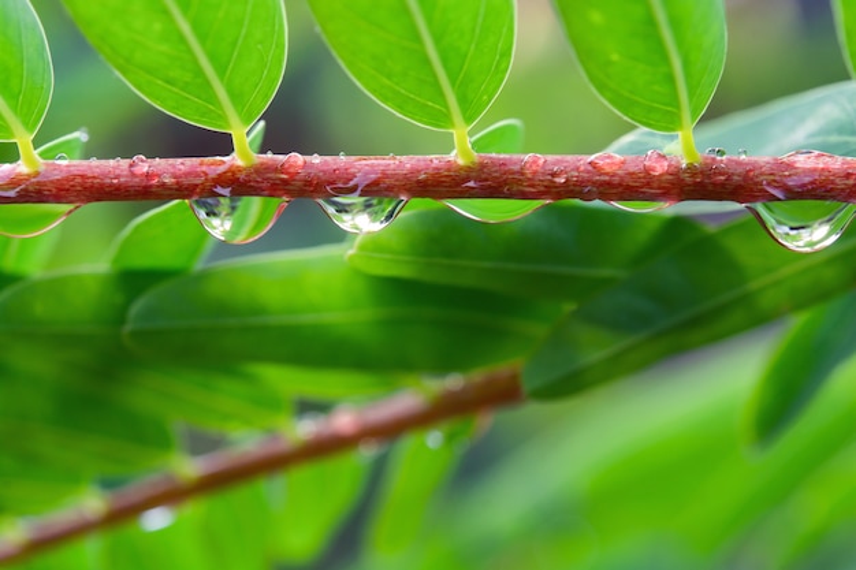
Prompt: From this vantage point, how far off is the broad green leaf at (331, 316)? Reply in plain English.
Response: 3.1 inches, roughly.

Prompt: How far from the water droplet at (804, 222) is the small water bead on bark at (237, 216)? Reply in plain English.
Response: approx 1.0 inches

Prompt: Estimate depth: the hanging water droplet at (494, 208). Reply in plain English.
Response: I'd estimate 2.7 inches.

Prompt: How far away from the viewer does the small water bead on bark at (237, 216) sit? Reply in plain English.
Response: Depth: 2.7 inches.

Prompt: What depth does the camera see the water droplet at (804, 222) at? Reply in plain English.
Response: The water droplet at (804, 222) sits about 2.6 inches away.

